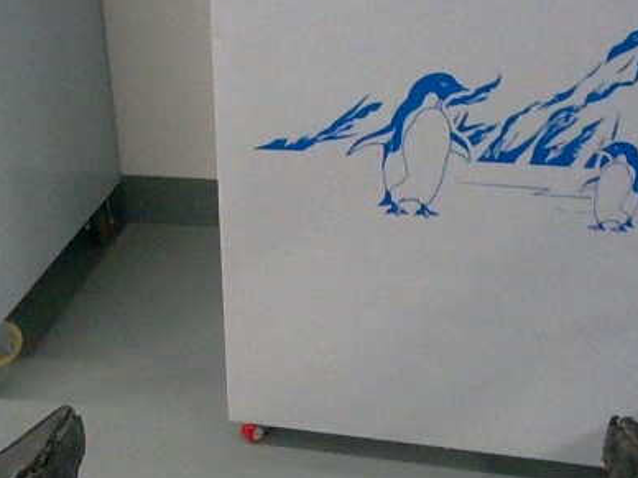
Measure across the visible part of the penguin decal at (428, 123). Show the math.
Physical size: about 11.7 cm
Endpoints: (380, 202), (455, 79)
Size in pixels = sqrt((455 - 380)^2 + (202 - 79)^2) = 144 px
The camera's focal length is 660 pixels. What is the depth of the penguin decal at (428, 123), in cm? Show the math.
Depth = focal length * physical size / size in pixels = 660 * 11.7 / 144 = 53.6 cm
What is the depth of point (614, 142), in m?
0.508
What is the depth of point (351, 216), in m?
0.574
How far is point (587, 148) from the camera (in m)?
0.514
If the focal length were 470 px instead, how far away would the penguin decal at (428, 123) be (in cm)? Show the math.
Depth = focal length * physical size / size in pixels = 470 * 11.7 / 144 = 38.2 cm
